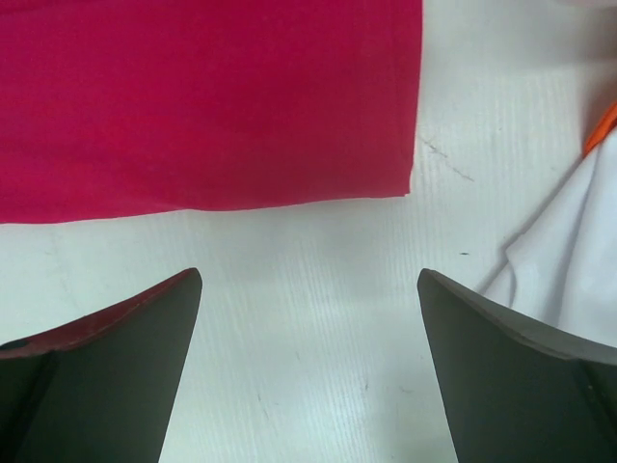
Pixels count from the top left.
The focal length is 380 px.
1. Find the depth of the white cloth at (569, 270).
Roughly 237 mm from the viewpoint.
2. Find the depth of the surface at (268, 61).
Roughly 229 mm from the viewpoint.
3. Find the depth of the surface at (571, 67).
Roughly 222 mm from the viewpoint.
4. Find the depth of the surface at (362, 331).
Roughly 271 mm from the viewpoint.
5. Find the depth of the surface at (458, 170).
Roughly 241 mm from the viewpoint.
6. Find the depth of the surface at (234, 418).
Roughly 296 mm from the viewpoint.
